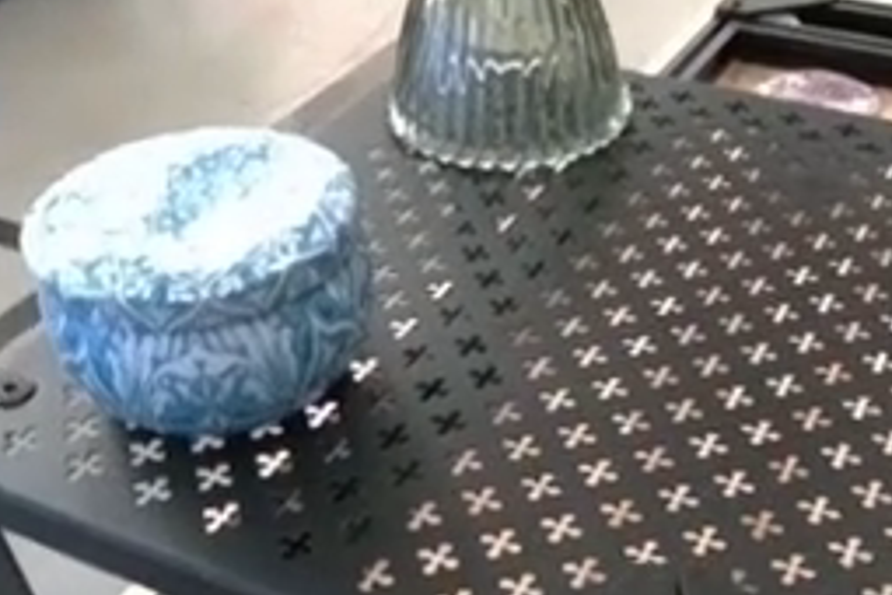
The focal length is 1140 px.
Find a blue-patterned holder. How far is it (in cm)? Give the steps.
Position in the image: (194, 246)
Endpoints: (45, 314), (364, 253)
Apparent span = √((364 - 45)² + (314 - 253)²) = 325 px
Actual span ≈ 5.7 cm
Distance from the camera = focal length · actual span / apparent span = 1140 · 5.7 / 325 = 20.0 cm
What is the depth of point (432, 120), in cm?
28.7
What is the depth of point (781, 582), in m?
0.19
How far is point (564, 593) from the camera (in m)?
0.19
